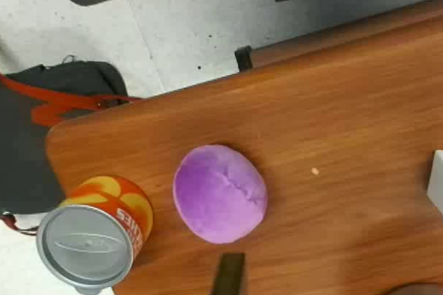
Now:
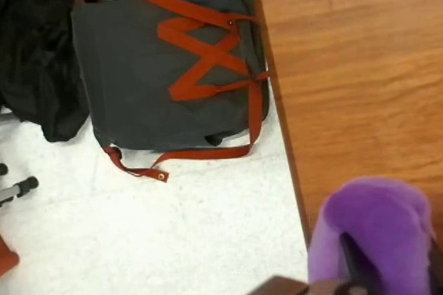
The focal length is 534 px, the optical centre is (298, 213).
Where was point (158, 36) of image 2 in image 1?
[33, 120]
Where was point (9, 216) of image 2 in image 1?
out of view
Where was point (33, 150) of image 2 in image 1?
out of view
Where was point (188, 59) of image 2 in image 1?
hidden
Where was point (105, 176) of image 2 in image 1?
[1, 235]
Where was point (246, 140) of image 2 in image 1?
hidden
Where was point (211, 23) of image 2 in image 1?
[81, 107]
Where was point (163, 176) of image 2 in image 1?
hidden
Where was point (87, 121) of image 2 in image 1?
out of view
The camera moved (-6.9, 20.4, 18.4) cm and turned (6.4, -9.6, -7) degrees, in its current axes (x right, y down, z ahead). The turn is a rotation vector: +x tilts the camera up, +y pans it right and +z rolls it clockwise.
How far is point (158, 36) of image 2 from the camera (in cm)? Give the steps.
Same point in image 1: (33, 120)
Lens distortion: small
Corrected for the turn = (33, 120) rotated by (-6.4, 9.6, 7) degrees = (148, 161)
Disparity in y = 161 − 36 = 125 px
Pixels from centre = 161 − 213 = -52 px
Depth = (focal length × move down − pixels from centre × move ahead) ÷ disparity = (534 × 20.4 − (-52) × 18.4) ÷ 125 = (10893.6 − (-956.8)) ÷ 125 = 11850.4 ÷ 125 = 94.8 cm
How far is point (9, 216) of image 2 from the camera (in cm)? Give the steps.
Same point in image 1: out of view, so can't triangulate
Depth by eye ≈ 124.9 cm
